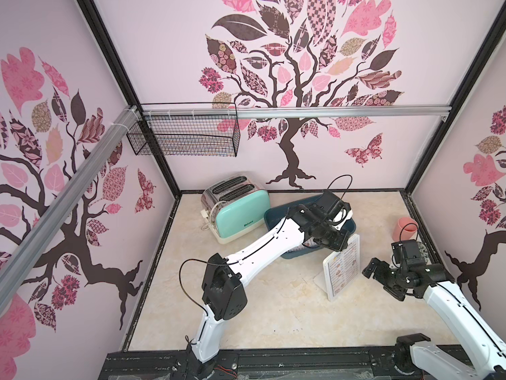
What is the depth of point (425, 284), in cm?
54.6
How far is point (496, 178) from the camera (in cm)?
77.5
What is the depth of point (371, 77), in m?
0.874
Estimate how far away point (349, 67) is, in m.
0.844
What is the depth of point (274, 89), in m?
0.900
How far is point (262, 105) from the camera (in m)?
0.948
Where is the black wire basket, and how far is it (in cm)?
(216, 135), 81.5 cm
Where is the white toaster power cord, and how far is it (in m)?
(208, 226), 1.064 m
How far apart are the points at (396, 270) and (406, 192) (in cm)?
69.9
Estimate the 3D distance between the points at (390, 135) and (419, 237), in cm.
46.8
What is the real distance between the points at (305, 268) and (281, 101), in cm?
65.3
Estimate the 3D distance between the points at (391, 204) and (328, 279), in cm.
58.4
